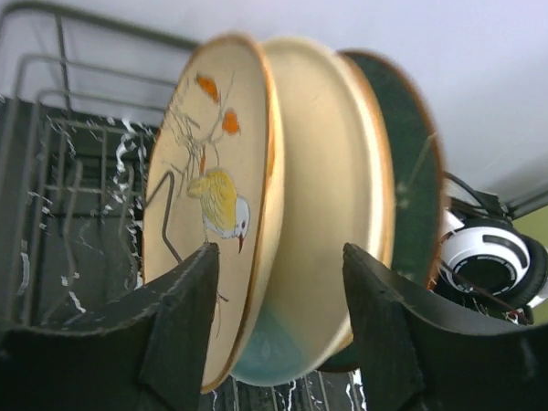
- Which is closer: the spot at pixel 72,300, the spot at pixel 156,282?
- the spot at pixel 156,282
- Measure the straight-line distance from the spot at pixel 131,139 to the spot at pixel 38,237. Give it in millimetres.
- about 120 mm
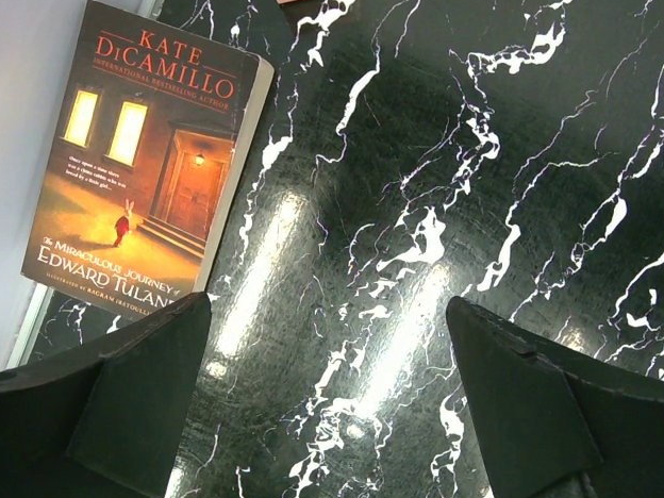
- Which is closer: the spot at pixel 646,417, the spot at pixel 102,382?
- the spot at pixel 646,417
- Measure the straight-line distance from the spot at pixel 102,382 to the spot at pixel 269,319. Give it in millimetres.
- about 232 mm
